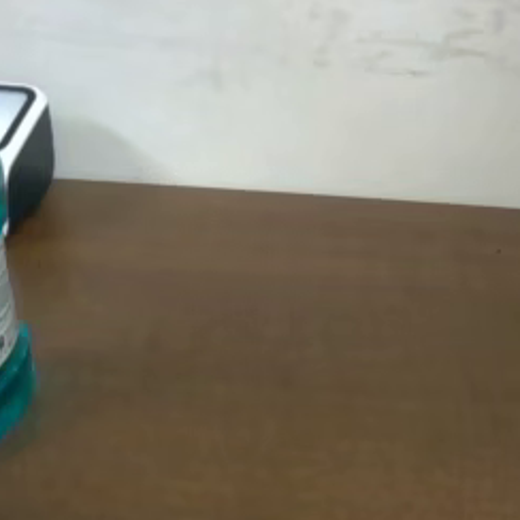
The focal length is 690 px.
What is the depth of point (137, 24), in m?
0.57
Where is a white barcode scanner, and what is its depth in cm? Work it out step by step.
Pixel: (7, 105)
Endpoints: (2, 83), (35, 207)
Size in the image = √((35 - 2)² + (207 - 83)²) = 128 px
Real size ≈ 10.1 cm
Distance = focal length · real size / size in the image = 690 · 10.1 / 128 = 54.4 cm
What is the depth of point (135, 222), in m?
0.56
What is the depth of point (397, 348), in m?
0.43
